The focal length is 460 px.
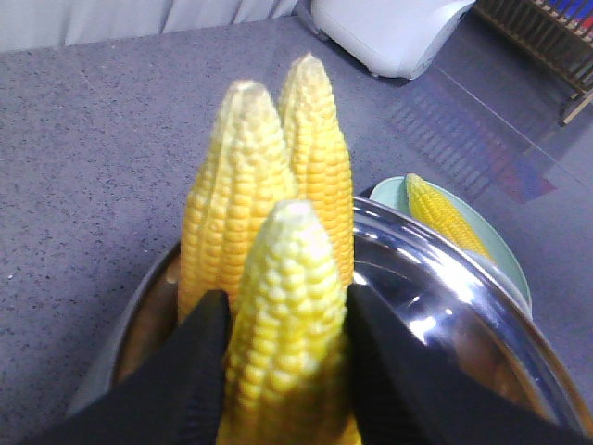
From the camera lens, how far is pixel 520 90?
3.406 ft

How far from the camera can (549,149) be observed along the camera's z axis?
2.874ft

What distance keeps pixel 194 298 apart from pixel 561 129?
1.055 meters

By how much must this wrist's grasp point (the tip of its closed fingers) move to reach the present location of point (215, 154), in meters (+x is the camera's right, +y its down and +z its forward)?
(-0.022, -0.045, 0.018)

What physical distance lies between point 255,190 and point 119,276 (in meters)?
0.218

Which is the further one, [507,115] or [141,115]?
[507,115]

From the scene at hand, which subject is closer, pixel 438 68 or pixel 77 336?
pixel 77 336

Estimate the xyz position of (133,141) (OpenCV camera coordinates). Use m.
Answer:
(-0.138, -0.056, 0.416)

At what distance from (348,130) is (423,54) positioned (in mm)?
203

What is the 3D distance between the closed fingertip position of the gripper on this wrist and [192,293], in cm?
4.5

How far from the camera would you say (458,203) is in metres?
0.550

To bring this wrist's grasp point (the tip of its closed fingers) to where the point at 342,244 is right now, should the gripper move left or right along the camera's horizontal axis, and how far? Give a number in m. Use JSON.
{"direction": "right", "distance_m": 0.024}

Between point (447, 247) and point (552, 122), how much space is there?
0.882 meters

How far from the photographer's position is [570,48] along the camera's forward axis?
1.073 meters

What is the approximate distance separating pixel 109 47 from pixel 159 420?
498 millimetres

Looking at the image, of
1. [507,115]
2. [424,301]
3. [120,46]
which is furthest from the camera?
[507,115]

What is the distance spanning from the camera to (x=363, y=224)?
0.270 metres

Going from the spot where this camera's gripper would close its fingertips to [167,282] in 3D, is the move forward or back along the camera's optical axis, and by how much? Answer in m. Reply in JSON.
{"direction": "forward", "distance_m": 0.054}

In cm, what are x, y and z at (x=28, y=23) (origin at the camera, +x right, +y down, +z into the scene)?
(-23.5, -16.3, 41.9)

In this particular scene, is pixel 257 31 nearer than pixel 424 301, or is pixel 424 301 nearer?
pixel 424 301

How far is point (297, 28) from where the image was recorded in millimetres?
737

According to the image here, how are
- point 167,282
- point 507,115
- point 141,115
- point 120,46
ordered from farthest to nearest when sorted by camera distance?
point 507,115 > point 120,46 > point 141,115 > point 167,282

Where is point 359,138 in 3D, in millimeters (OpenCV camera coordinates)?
(97, -85, 601)

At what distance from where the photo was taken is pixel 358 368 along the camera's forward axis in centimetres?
7.9

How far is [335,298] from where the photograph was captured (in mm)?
96

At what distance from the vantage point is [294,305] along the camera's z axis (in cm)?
9.0

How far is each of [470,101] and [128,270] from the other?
747mm
